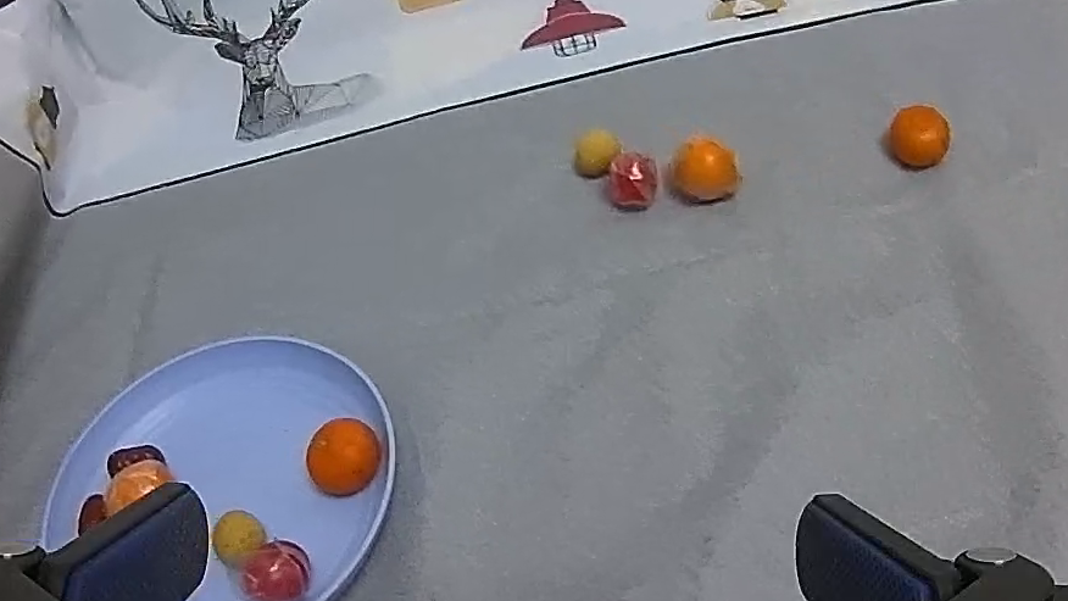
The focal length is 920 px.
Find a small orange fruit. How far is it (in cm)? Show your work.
Position in the image: (344, 454)
Endpoints: (316, 484), (371, 428)
Apparent size = √((371 - 316)² + (484 - 428)²) = 78 px
Actual size ≈ 3.8 cm
Distance from the camera = focal length × actual size / apparent size = 920 × 3.8 / 78 = 44.8 cm
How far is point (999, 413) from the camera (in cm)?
36.9
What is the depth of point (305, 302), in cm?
54.5
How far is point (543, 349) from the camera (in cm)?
47.3
